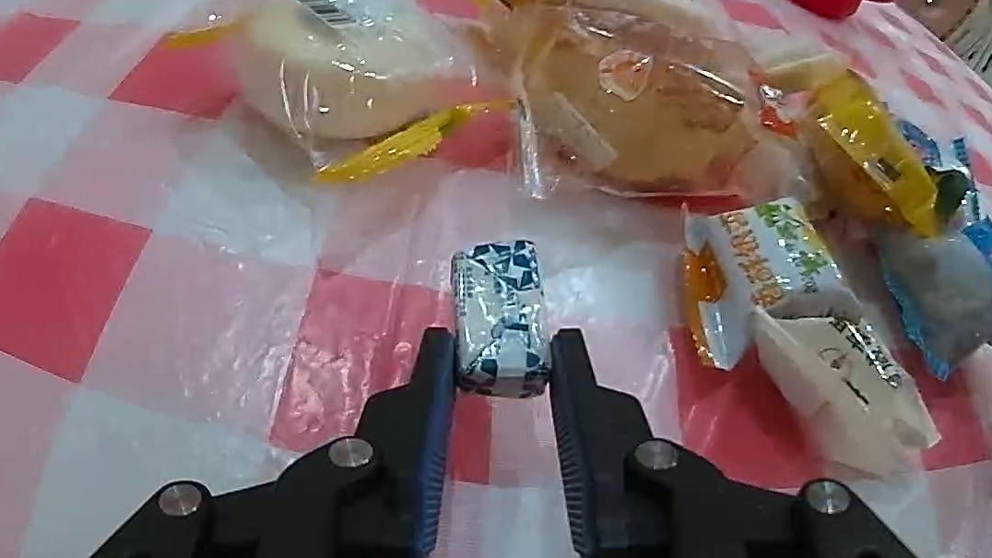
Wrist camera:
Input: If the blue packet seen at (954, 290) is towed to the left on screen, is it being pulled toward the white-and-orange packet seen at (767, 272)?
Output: yes
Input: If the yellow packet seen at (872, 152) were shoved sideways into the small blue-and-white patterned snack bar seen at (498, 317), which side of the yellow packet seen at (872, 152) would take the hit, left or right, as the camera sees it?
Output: left
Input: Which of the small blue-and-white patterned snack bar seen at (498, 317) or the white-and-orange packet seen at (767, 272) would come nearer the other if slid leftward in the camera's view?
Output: the white-and-orange packet
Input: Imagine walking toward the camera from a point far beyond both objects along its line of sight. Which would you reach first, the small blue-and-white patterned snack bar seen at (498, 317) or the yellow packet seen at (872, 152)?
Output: the yellow packet
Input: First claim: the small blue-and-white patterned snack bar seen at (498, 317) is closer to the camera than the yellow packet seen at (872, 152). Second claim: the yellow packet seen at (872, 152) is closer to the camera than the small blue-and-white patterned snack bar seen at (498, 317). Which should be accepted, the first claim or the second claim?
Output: the first claim
